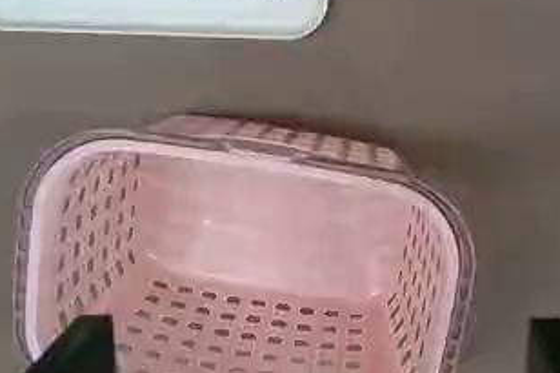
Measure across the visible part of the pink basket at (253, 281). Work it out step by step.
Actual size ≈ 29.9 cm
Edges: (19, 237), (468, 308)
Size in the image = √((468 - 19)² + (308 - 237)²) = 455 px
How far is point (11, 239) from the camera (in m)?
0.645
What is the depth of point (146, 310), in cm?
59.5
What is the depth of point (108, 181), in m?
0.552
